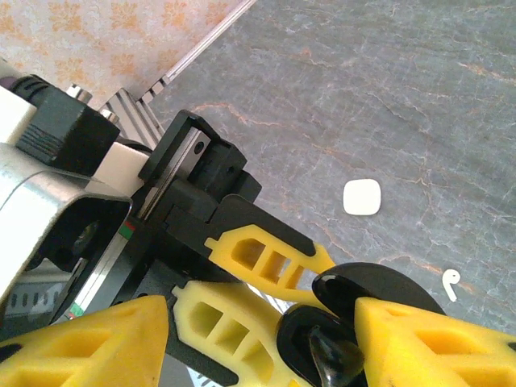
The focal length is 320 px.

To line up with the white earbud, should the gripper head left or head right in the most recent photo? right
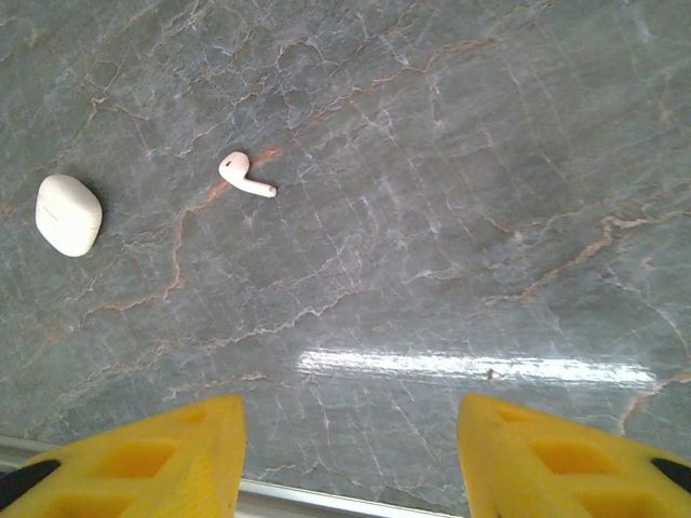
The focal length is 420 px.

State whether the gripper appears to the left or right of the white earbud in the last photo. right
